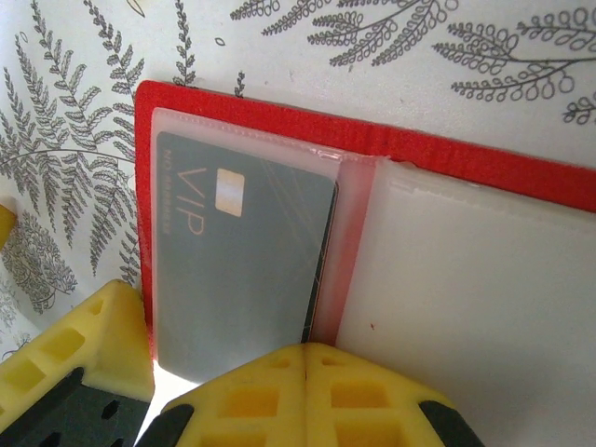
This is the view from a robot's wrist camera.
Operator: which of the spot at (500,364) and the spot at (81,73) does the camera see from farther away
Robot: The spot at (81,73)
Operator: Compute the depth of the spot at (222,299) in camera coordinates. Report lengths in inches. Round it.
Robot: 4 in
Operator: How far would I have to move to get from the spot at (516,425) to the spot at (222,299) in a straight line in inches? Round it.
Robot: 3 in
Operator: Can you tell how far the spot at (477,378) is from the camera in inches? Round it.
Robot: 3 in
